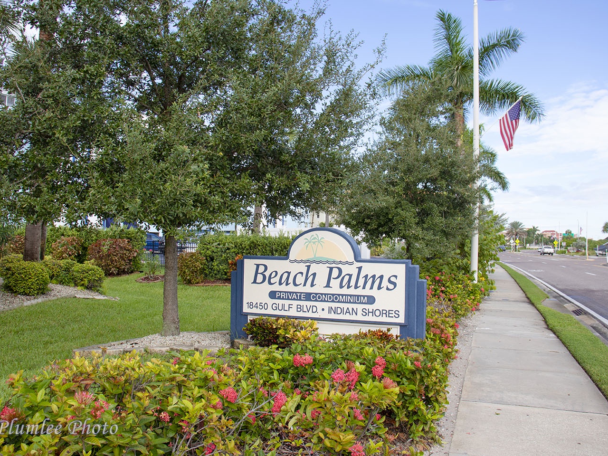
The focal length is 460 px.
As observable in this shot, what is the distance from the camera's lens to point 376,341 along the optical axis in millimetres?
4310

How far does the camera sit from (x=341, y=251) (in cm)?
567

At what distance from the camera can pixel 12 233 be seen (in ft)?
41.6

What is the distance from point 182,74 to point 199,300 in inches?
279

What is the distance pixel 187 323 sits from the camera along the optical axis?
8.60m

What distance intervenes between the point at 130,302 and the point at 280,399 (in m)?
8.92

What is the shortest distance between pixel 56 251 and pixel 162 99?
14144mm

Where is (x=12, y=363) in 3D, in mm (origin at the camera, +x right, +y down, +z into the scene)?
(-3541, 1644, 5673)

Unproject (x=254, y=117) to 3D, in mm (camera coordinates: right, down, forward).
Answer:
(-550, -1228, 5127)

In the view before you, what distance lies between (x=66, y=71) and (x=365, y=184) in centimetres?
435

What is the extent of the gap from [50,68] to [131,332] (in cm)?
423

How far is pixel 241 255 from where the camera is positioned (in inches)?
597

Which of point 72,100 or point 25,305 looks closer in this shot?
point 72,100

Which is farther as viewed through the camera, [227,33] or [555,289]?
[555,289]

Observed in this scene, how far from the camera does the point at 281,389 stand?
10.5 feet

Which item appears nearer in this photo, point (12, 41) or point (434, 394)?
point (434, 394)

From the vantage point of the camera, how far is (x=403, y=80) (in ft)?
58.5

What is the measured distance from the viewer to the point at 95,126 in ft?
16.8

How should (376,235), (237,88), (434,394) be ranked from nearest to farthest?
(434,394), (237,88), (376,235)

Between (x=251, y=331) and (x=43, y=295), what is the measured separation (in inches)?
270

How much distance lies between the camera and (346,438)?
2.66 metres

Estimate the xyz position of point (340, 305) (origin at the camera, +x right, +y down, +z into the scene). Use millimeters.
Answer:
(453, 945, 5620)

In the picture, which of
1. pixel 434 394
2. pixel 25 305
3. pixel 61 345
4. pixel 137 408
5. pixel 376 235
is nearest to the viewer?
pixel 137 408
